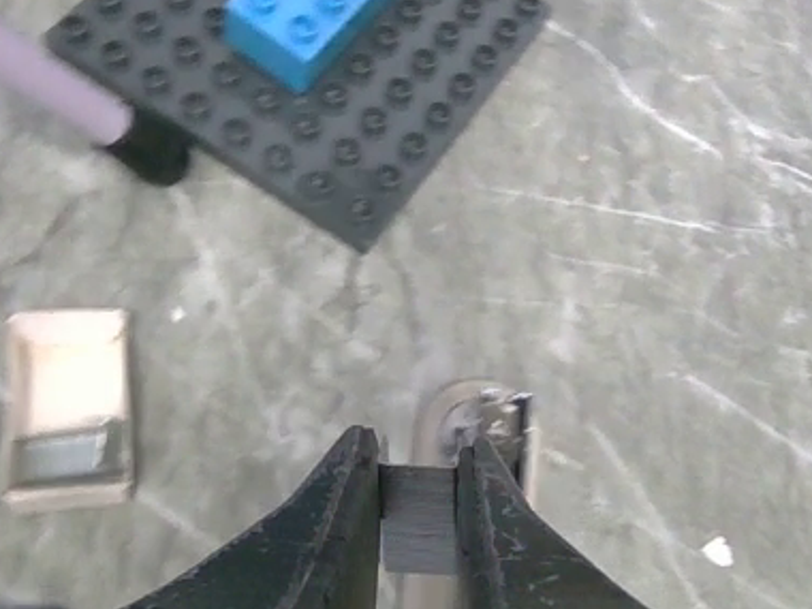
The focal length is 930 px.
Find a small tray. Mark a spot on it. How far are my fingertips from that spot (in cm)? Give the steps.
Where the fingertips would meet: pixel (423, 454), depth ≈ 14.9 cm
Small tray: pixel (69, 451), depth ≈ 25.5 cm
Forward = object depth - fingertip depth = 25.5 - 14.9 = 10.6 cm
Right of the fingertips ≈ -10.2 cm
Down from the fingertips ≈ 1.2 cm
Straight-line distance = sqrt(forward^2 + right^2 + down^2) = sqrt(10.6^2 + (-10.2)^2 + 1.2^2) = 14.8 cm
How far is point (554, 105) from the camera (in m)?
0.342
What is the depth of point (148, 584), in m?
0.250
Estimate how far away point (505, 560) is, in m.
0.093
